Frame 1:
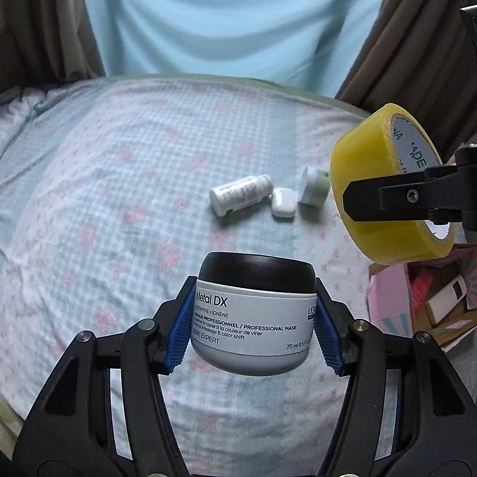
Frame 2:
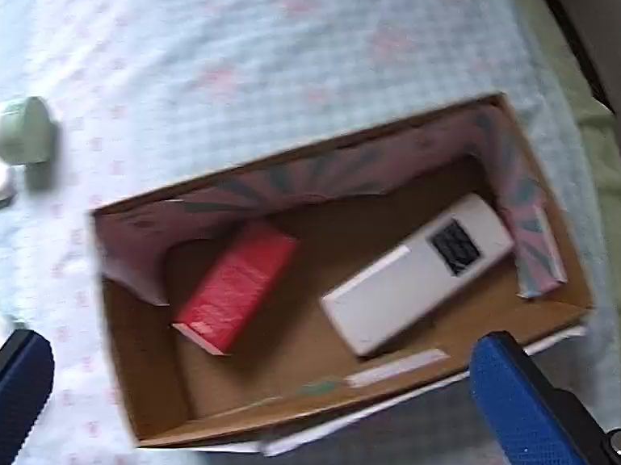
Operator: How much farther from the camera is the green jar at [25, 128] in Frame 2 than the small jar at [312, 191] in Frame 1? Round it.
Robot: 0.07 m
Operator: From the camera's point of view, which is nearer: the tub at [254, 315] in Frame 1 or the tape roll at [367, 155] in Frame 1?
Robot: The tub
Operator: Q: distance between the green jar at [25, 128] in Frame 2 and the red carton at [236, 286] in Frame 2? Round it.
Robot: 0.26 m
